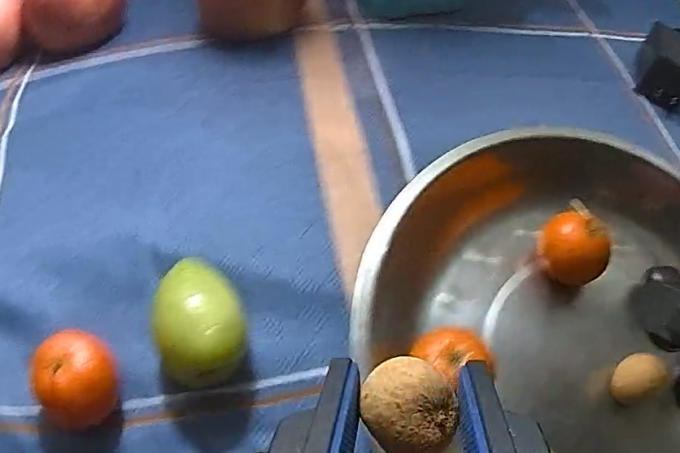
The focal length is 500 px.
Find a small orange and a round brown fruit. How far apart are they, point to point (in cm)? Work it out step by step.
Small orange: pixel (75, 371), depth ≈ 15.5 cm
Round brown fruit: pixel (409, 404), depth ≈ 11.3 cm
Gap across the image ≈ 12.6 cm
Depth gap = 15.5 - 11.3 = 4.2 cm
Straight-line distance = sqrt(gap across the image^2 + depth gap^2) = sqrt(12.6^2 + 4.2^2) = 13.3 cm
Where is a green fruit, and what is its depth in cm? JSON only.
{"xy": [197, 315], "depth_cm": 17.2}
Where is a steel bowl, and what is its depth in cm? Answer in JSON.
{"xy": [450, 253], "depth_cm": 23.7}
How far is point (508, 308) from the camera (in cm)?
23.2
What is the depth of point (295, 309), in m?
0.211
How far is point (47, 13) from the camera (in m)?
0.239
